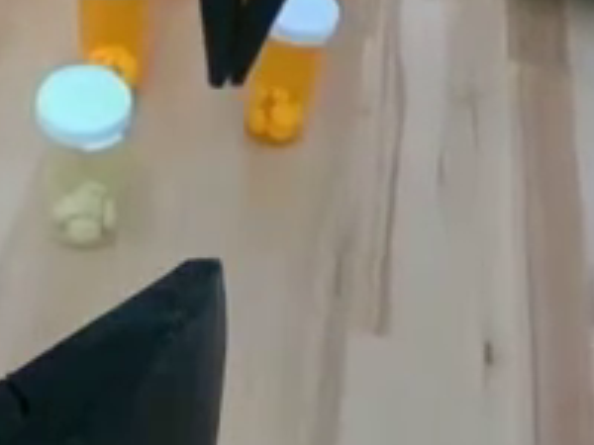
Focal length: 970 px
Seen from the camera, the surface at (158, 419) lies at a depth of 8.2 cm.
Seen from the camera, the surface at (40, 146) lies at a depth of 33.8 cm.
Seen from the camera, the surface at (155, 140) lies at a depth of 34.9 cm.
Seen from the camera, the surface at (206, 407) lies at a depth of 9.6 cm.
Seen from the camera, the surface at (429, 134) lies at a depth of 57.5 cm.
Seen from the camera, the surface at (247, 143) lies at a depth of 35.5 cm.
